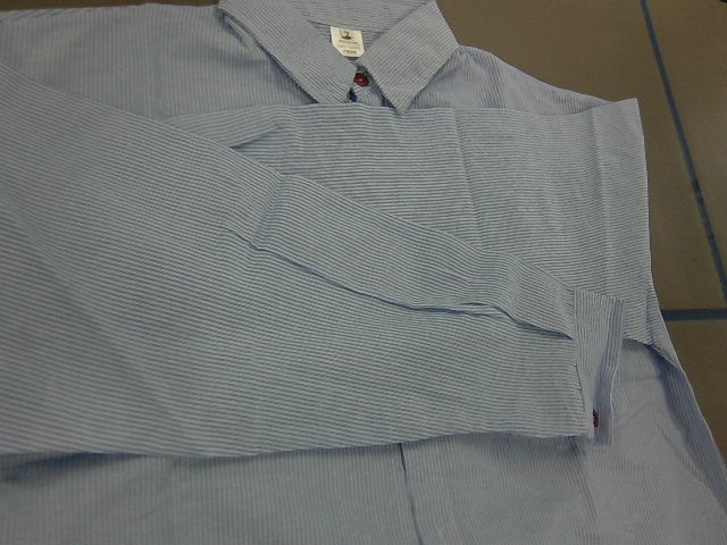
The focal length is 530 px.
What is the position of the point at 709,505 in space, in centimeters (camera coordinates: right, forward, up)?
(26.7, 40.6, -17.8)

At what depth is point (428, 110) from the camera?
1.347 feet

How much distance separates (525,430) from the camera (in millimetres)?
353

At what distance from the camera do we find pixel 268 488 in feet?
0.952

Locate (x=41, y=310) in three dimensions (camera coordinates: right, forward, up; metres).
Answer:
(-0.168, 0.275, -0.018)

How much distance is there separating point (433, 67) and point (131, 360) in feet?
1.003

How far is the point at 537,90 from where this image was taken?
18.70 inches

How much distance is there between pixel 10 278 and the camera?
27.3cm

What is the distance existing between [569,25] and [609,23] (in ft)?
0.202

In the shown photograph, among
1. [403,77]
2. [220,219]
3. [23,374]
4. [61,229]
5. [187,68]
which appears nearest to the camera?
[23,374]

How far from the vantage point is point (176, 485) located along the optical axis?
274 mm

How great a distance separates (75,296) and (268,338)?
0.106m

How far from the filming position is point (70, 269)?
0.283 metres

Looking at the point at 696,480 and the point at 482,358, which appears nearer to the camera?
the point at 482,358

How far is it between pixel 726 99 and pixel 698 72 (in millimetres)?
47

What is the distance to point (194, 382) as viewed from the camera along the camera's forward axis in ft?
0.957

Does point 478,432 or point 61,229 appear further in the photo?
point 478,432

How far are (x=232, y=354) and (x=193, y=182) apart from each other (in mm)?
109

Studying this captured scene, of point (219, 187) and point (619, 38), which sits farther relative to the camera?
point (619, 38)

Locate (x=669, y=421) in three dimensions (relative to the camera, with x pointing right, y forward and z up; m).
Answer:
(0.242, 0.417, -0.116)

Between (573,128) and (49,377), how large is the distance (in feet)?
1.445

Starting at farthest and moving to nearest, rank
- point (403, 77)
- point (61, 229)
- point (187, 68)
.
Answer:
1. point (403, 77)
2. point (187, 68)
3. point (61, 229)

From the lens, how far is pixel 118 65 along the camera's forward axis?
328mm
